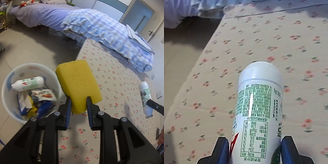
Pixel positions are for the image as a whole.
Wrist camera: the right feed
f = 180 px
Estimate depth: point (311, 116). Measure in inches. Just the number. 8.8
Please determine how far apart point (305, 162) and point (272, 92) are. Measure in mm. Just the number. 53
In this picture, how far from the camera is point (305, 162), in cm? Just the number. 8.4
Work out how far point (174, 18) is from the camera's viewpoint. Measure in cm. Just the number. 101.0
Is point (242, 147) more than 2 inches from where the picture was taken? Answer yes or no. Yes
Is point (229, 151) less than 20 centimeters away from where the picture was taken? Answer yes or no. Yes
